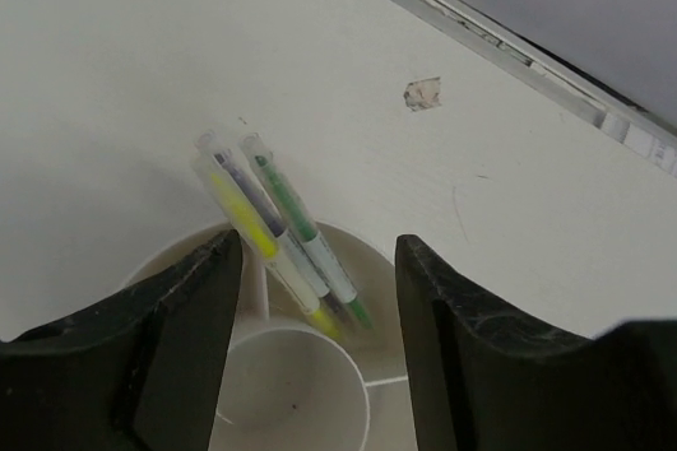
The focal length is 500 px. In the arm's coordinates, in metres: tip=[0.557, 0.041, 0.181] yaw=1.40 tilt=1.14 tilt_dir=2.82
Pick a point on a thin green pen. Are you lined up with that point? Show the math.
Thin green pen: pixel (281, 190)
Spot straight below the gripper: (282, 259)
Gap right in the picture ≈ -0.004 m
Gap up in the picture ≈ 0.025 m
Picture right, in the arm's axes = (cos(yaw), sin(yaw)) = (cos(1.40), sin(1.40)) = (0.170, 0.985)
Picture up, in the arm's axes = (-sin(yaw), cos(yaw)) = (-0.985, 0.170)
Move = gap right × picture right + gap up × picture up = -0.004 × (0.170, 0.985) + 0.025 × (-0.985, 0.170) = (-0.025, 0.000) m
Target = tip + move = (0.557, 0.041) + (-0.025, 0.000) = (0.532, 0.041) m
Length of the move = √((-0.025)² + 0.000²) = 0.025 m
Lined up (within 0.02 m)? 0.025 ≥ 0.02, so no
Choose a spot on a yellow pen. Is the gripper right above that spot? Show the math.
Yellow pen: pixel (214, 177)
Spot straight below the gripper: (282, 259)
Gap right in the picture ≈ -0.030 m
Gap up in the picture ≈ 0.024 m
Picture right, in the arm's axes = (cos(yaw), sin(yaw)) = (cos(1.40), sin(1.40)) = (0.170, 0.985)
Picture up, in the arm's axes = (-sin(yaw), cos(yaw)) = (-0.985, 0.170)
Move = gap right × picture right + gap up × picture up = -0.030 × (0.170, 0.985) + 0.024 × (-0.985, 0.170) = (-0.029, -0.025) m
Target = tip + move = (0.557, 0.041) + (-0.029, -0.025) = (0.528, 0.016) m
Length of the move = √((-0.029)² + (-0.025)²) = 0.038 m
Lined up (within 0.02 m)? 0.038 ≥ 0.02, so no
